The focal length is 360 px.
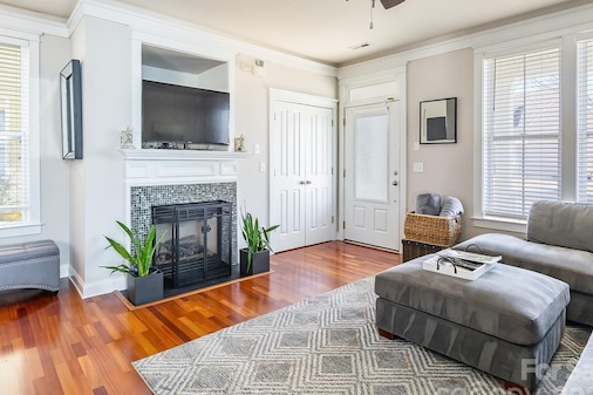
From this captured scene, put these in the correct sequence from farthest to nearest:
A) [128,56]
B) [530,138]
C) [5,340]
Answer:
[530,138]
[128,56]
[5,340]

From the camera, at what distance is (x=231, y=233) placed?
4046 millimetres

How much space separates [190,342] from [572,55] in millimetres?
4183

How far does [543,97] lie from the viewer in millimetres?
3741

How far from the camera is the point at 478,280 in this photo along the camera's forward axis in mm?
2302

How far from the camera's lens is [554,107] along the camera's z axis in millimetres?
3678

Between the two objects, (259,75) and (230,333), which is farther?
(259,75)

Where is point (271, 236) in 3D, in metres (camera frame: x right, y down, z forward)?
(-0.35, 0.50, 4.75)

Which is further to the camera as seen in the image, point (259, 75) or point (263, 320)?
point (259, 75)

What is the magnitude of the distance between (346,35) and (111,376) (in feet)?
12.9

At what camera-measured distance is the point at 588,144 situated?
3.53 m

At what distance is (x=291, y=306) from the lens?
10.1 ft

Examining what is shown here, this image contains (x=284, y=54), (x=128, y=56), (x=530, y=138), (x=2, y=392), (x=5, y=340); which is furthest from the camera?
(x=284, y=54)

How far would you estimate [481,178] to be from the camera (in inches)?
163

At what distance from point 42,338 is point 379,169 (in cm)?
417

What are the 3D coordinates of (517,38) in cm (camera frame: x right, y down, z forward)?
(226, -165, 380)

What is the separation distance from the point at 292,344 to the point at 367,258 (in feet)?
7.76

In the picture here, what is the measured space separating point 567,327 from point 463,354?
1.17 meters

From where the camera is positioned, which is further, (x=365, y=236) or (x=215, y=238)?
(x=365, y=236)

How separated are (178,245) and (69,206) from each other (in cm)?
127

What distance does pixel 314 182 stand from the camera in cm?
523

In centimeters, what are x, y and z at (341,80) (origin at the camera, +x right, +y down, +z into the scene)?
(67, -178, 540)

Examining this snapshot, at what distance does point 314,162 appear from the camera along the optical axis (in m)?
5.20
